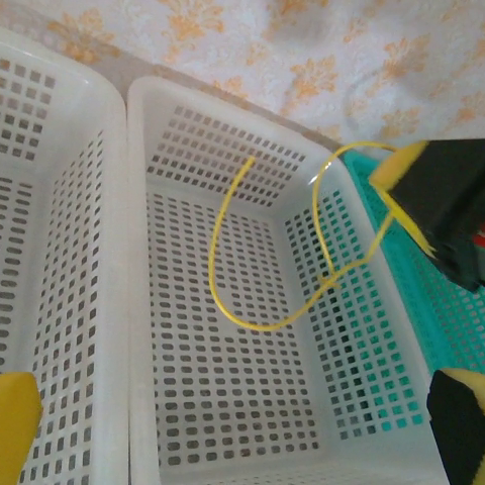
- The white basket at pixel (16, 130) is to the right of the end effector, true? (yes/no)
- No.
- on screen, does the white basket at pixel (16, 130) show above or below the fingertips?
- In the picture, the white basket at pixel (16, 130) is above the fingertips.
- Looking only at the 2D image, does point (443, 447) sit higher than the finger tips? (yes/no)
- No.
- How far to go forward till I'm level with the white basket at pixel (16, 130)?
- Around 257 millimeters forward.
